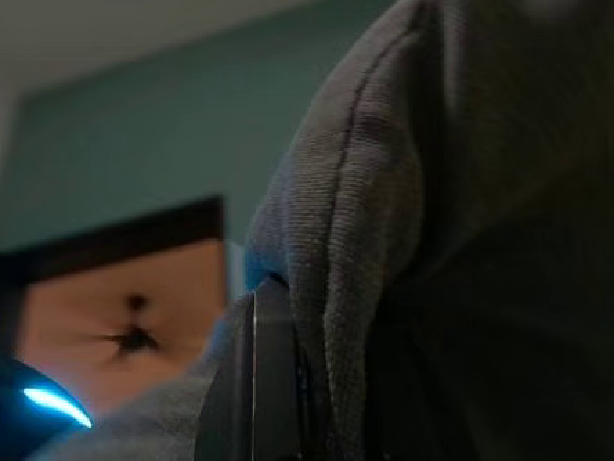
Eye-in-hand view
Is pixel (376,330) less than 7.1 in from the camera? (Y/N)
Y.
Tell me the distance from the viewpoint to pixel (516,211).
4.2 in.
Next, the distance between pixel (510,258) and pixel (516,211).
0.4 in.
